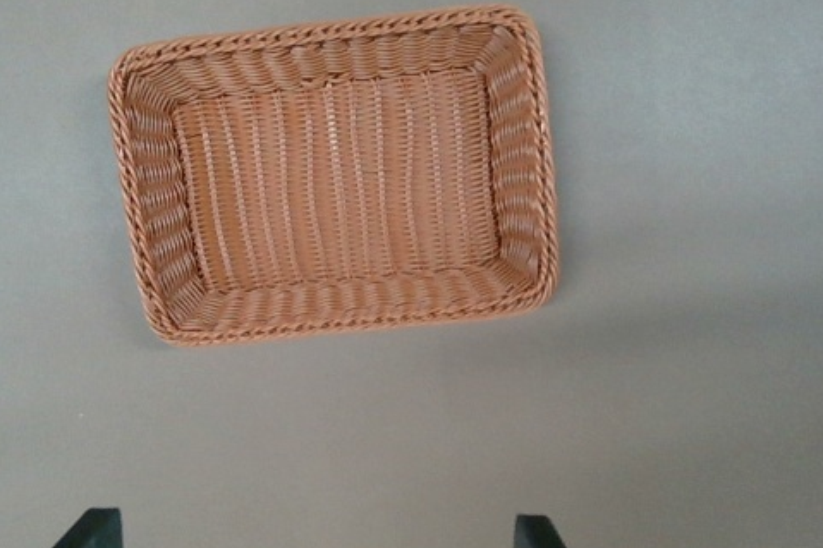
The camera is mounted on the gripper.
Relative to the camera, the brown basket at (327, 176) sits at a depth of 60 cm.
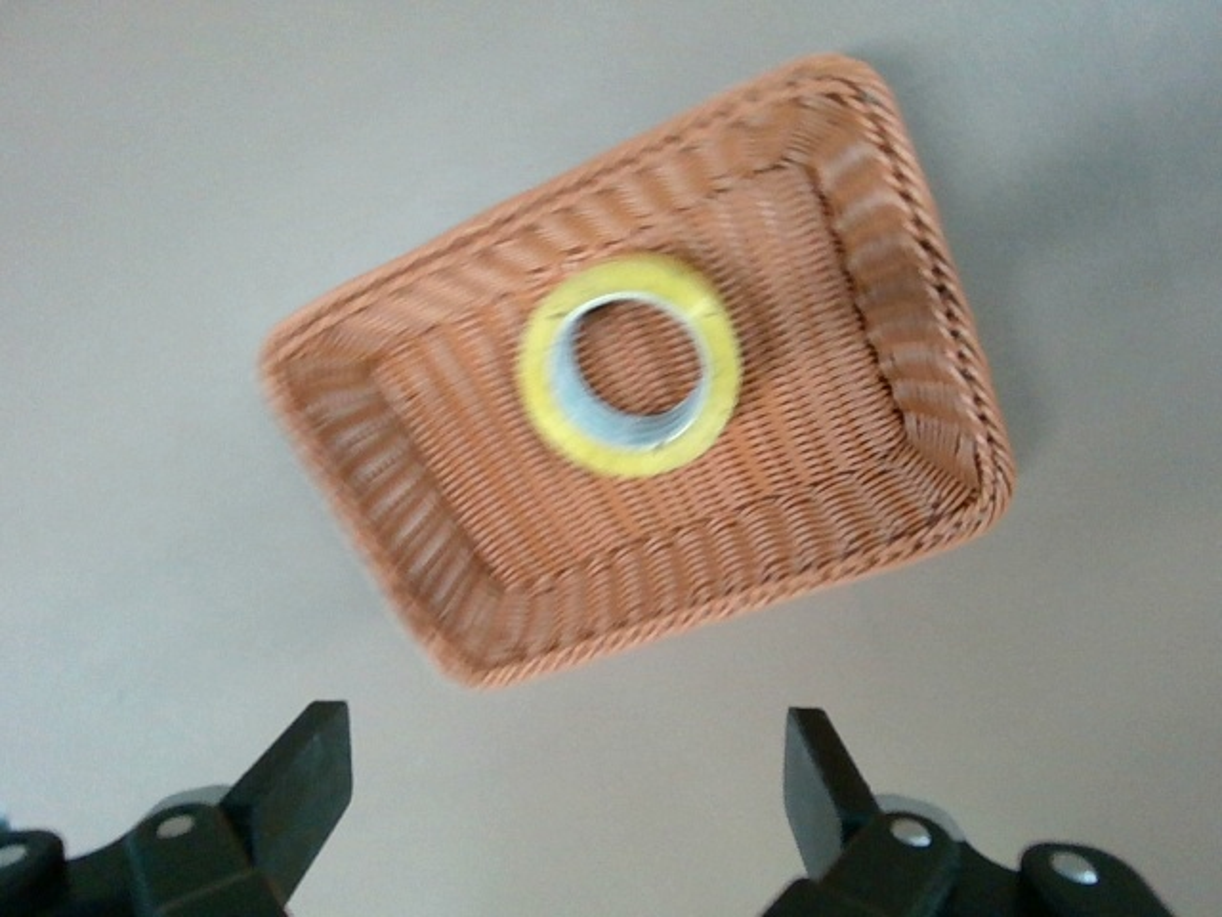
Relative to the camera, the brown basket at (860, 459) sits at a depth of 43 cm.
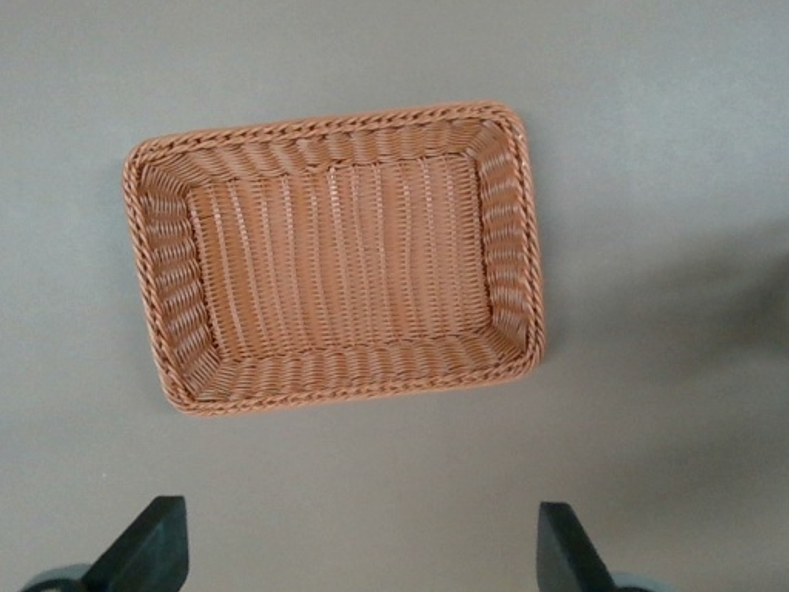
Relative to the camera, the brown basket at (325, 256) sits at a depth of 58 cm.
